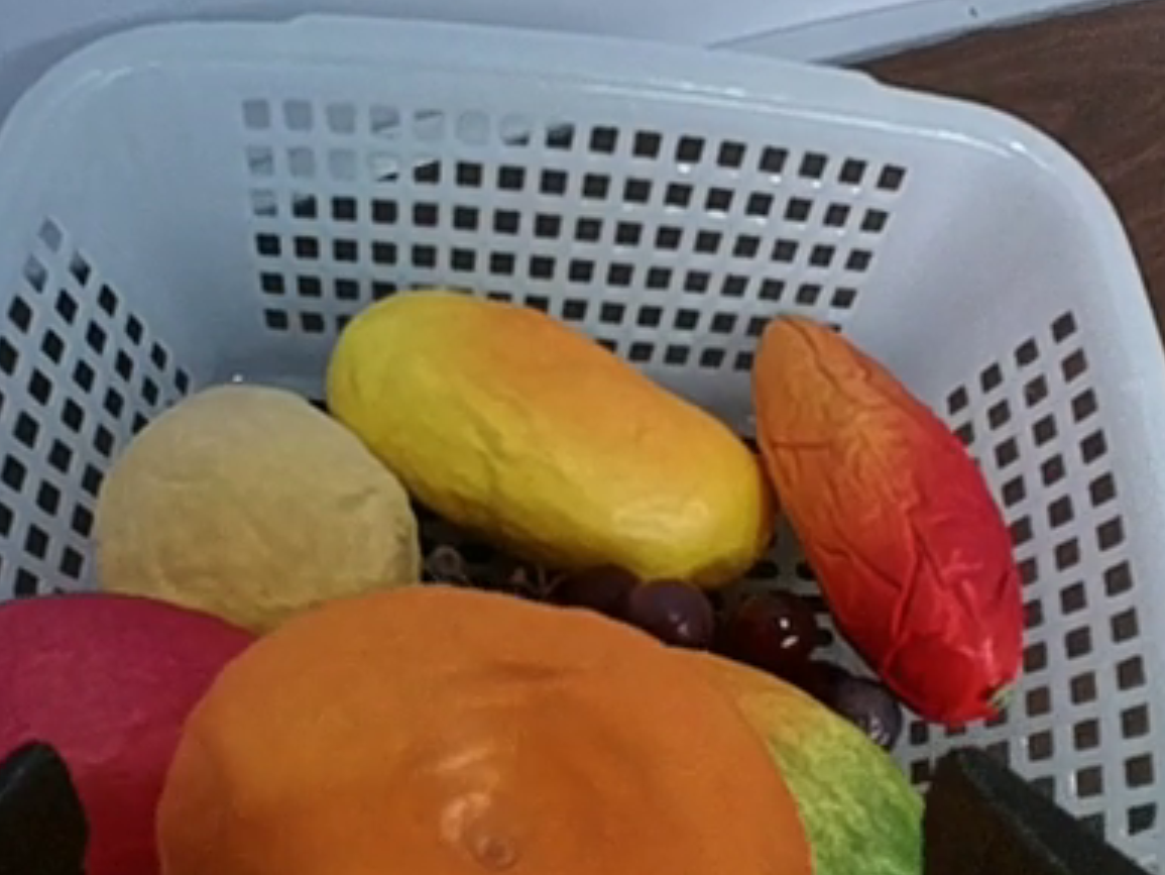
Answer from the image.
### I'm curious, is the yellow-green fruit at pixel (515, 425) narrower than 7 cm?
Yes.

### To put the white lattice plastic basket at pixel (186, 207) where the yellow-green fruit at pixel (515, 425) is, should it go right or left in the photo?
right

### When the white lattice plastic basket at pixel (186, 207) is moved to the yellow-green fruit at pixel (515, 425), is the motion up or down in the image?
down

